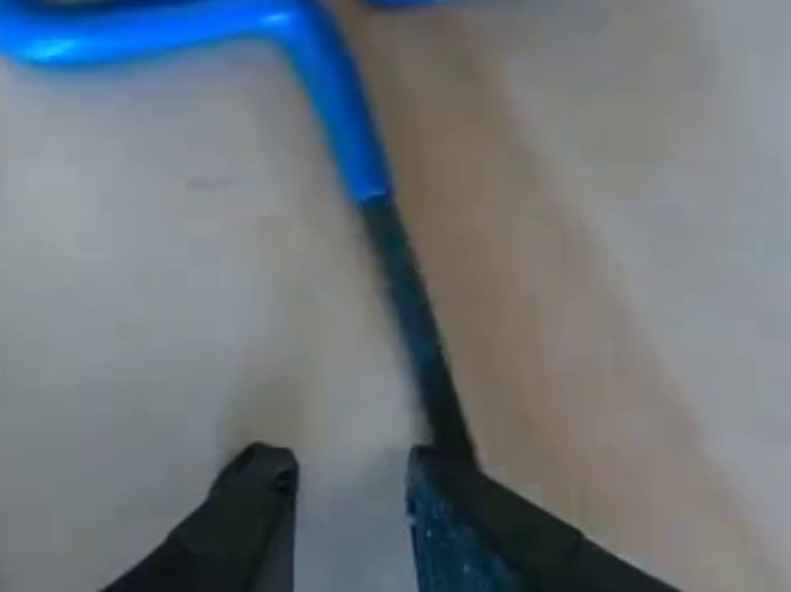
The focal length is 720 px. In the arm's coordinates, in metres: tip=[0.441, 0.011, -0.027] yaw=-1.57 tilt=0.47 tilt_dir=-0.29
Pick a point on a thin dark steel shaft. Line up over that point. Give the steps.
Thin dark steel shaft: at (413, 312)
Going straight down, the gripper lands at: (363, 481)
Gap right in the picture ≈ 0.005 m
Gap up in the picture ≈ 0.025 m
Picture right, in the arm's axes = (cos(yaw), sin(yaw)) = (cos(-1.57), sin(-1.57)) = (0.001, -1.000)
Picture up, in the arm's axes = (-sin(yaw), cos(yaw)) = (1.000, 0.001)
Move = gap right × picture right + gap up × picture up = 0.005 × (0.001, -1.000) + 0.025 × (1.000, 0.001) = (0.025, -0.005) m
Goal = tip + move = (0.441, 0.011) + (0.025, -0.005) = (0.466, 0.006) m
Length of the move = √(0.025² + (-0.005)²) = 0.025 m
Already lined up (within 0.02 m)? 0.025 ≥ 0.02, so no
